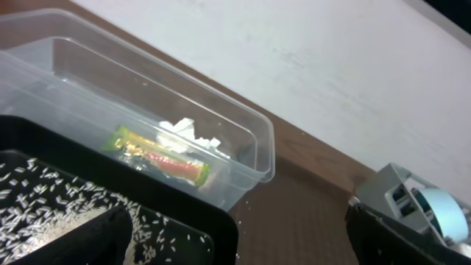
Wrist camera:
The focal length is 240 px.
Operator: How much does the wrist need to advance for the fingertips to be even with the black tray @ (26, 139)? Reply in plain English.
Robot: Approx. 145 mm.
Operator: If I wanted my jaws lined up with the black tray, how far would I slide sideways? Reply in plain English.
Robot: Just about 218 mm left.
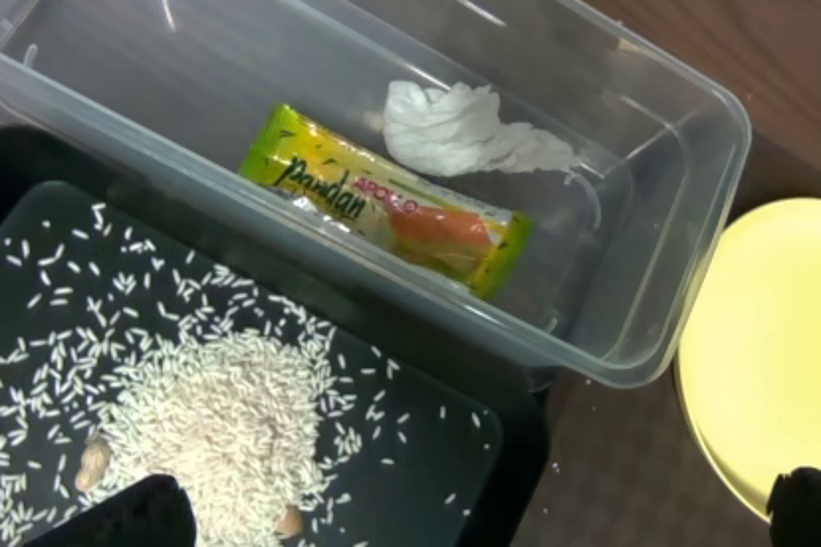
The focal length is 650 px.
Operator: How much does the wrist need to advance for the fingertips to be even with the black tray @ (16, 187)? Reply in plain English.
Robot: Approx. 199 mm.
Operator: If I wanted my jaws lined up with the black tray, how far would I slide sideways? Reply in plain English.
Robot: Just about 203 mm left.
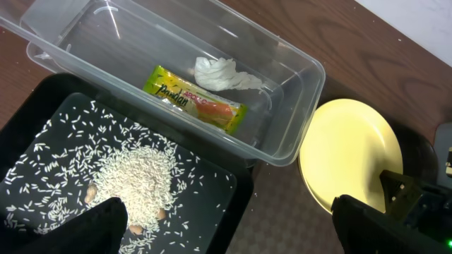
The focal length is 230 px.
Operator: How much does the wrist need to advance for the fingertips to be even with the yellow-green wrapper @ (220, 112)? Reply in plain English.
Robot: Approx. 216 mm.
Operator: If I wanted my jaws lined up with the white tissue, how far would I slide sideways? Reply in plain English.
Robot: Just about 14 mm left.
